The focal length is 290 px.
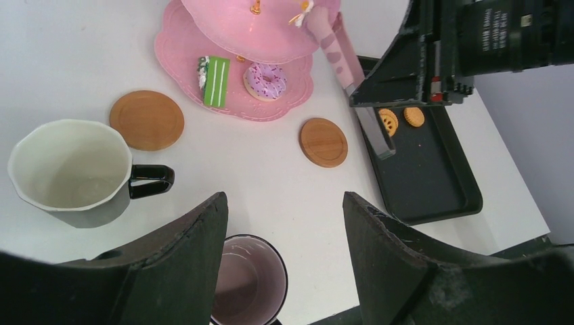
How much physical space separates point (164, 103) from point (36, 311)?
400mm

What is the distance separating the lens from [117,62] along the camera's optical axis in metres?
0.404

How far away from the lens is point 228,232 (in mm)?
374

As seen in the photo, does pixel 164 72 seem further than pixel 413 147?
No

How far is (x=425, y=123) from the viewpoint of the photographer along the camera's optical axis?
61.2 cm

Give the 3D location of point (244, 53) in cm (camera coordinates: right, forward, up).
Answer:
(-5.4, 35.5, 13.5)

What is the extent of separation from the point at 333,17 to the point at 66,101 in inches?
13.27

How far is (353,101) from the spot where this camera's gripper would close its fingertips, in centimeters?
17.7

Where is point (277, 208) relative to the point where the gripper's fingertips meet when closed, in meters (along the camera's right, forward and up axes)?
(-0.014, 0.263, -0.046)

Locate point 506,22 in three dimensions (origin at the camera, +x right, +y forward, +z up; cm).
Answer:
(15.1, 20.0, 9.8)

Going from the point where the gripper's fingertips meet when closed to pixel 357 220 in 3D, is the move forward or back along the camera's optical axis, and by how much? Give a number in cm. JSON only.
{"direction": "back", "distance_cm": 3.0}

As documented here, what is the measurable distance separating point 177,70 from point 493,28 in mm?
381

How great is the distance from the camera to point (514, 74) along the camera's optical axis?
2.359ft

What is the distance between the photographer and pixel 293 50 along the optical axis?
15.26 inches

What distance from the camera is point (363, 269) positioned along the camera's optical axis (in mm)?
111

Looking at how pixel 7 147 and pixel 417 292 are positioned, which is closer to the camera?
pixel 417 292

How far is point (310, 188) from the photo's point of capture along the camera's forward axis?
17.56 inches

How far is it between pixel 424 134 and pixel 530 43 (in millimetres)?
420

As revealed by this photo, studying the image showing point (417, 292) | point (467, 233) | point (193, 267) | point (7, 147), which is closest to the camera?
point (417, 292)

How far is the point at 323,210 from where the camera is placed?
17.34 inches

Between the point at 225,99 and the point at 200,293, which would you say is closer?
the point at 200,293

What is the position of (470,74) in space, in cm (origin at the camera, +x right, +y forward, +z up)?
(14.9, 23.6, 7.3)

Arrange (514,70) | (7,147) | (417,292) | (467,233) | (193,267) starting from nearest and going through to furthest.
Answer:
(417,292) < (193,267) < (514,70) < (7,147) < (467,233)

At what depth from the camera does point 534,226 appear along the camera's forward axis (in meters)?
0.627

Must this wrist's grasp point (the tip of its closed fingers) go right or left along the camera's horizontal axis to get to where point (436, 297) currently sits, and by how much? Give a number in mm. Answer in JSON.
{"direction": "right", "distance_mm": 31}

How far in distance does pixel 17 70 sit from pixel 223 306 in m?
0.378

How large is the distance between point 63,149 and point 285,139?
282 millimetres
